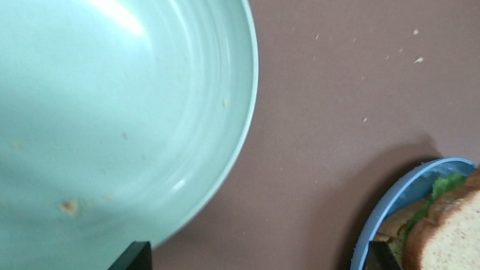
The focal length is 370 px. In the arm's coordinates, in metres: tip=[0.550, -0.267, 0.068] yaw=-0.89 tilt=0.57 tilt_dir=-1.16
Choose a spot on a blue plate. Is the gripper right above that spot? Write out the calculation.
Blue plate: pixel (415, 186)
Spot straight below the gripper: (215, 201)
Error right in the image ≈ 0.184 m
Error up in the image ≈ -0.043 m (as if seen from straight overhead; perspective puts the point's pixel above the landing spot)
Image right, in the arm's axes = (cos(yaw), sin(yaw)) = (cos(-0.89), sin(-0.89)) = (0.629, -0.777)
Image up, in the arm's axes = (-sin(yaw), cos(yaw)) = (0.777, 0.629)
Move = error right × image right + error up × image up = 0.184 × (0.629, -0.777) + (-0.043) × (0.777, 0.629) = (0.082, -0.170) m
Goal = tip + move = (0.550, -0.267) + (0.082, -0.170) = (0.632, -0.437) m
Length of the move = √(0.082² + (-0.170)²) = 0.189 m
Lined up (within 0.02 m)? 0.189 ≥ 0.02, so no
